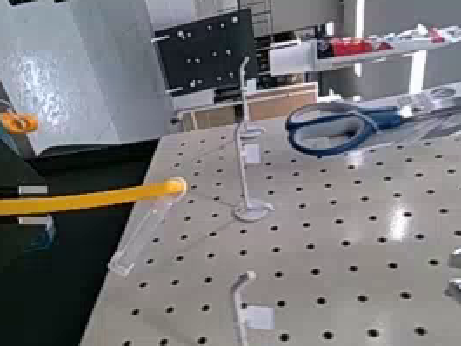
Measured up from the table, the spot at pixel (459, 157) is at 0 mm.
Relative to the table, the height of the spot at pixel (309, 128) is 88 mm.
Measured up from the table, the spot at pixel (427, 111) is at 88 mm.
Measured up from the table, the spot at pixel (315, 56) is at 93 mm.
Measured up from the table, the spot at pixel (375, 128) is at 86 mm.
